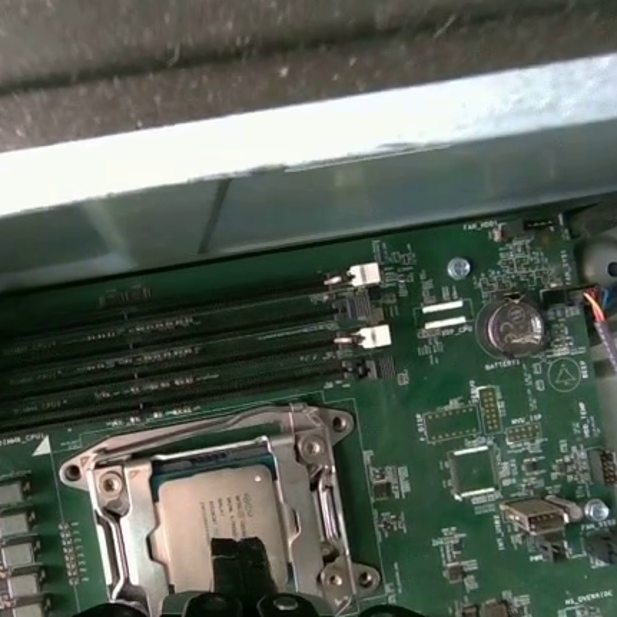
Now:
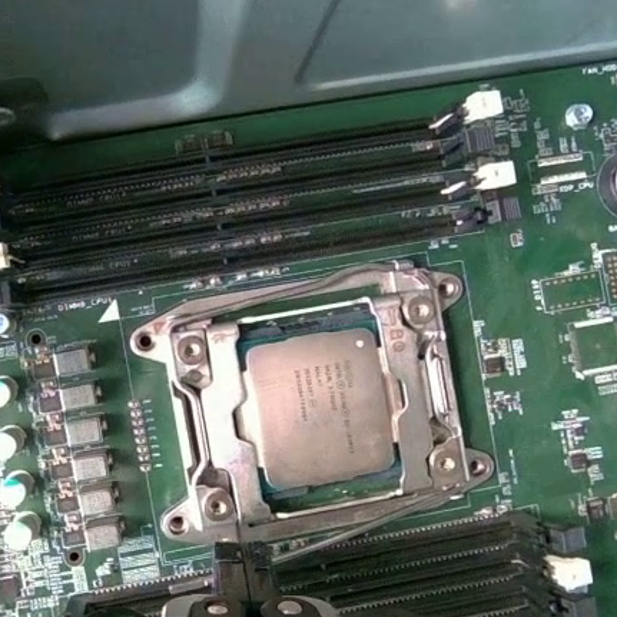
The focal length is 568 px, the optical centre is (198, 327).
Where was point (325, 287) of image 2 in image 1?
[230, 425]
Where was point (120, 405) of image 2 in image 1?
[52, 527]
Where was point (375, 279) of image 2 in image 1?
[275, 417]
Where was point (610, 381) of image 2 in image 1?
[485, 502]
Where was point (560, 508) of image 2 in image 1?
[439, 614]
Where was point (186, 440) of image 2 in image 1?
[107, 560]
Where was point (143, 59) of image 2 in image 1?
[59, 252]
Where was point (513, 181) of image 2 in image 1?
[387, 341]
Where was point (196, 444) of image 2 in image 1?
[116, 564]
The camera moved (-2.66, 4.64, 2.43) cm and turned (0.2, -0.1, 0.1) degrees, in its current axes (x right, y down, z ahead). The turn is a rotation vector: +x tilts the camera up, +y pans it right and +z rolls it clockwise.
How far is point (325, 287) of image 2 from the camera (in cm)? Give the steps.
In image 1: (230, 425)
Lens distortion: small
Corrected for the turn = (230, 425) rotated by (-0.2, 0.1, -0.1) degrees = (231, 427)
Shift in y = 427 - 287 = 140 px
Pixels from centre = 427 - 327 = 100 px
Depth = (focal length · move down - pixels from centre · move ahead) / shift = (568 · 4.64 - 100 · 2.43) / 140 = (2635.52 - 243) / 140 = 2392.52 / 140 = 17.1 cm
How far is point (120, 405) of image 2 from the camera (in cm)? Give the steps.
In image 1: (52, 527)
Lens distortion: small
Corrected for the turn = (52, 527) rotated by (-0.2, 0.1, -0.1) degrees = (53, 529)
Shift in y = 529 - 405 = 124 px
Pixels from centre = 529 - 327 = 202 px
Depth = (focal length · move down - pixels from centre · move ahead) / shift = (568 · 4.64 - 202 · 2.43) / 124 = (2635.52 - 490.86) / 124 = 2144.66 / 124 = 17.3 cm
